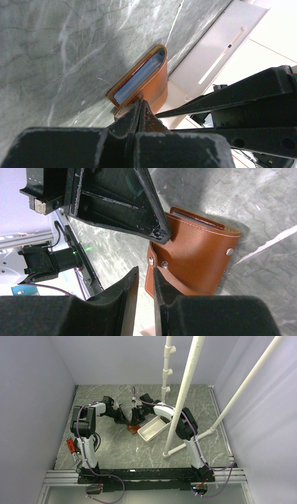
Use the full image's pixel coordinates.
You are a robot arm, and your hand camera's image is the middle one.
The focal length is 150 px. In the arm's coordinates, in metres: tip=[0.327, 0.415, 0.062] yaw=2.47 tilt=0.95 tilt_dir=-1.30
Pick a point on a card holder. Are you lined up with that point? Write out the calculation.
Card holder: at (196, 258)
Where the gripper would land if it went straight down: (161, 263)
Error right in the image ≈ 0.039 m
Error up in the image ≈ 0.018 m
Image right, in the arm's axes = (cos(yaw), sin(yaw)) = (cos(2.47), sin(2.47)) = (-0.783, 0.622)
Image up, in the arm's axes = (-sin(yaw), cos(yaw)) = (-0.622, -0.783)
Move = error right · image right + error up · image up = 0.039 · (-0.783, 0.622) + 0.018 · (-0.622, -0.783) = (-0.042, 0.010) m
Goal = tip + move = (0.327, 0.415) + (-0.042, 0.010) = (0.285, 0.425) m
Length of the move = √((-0.042)² + 0.010²) = 0.043 m
Lined up (within 0.02 m)? 0.043 ≥ 0.02, so no
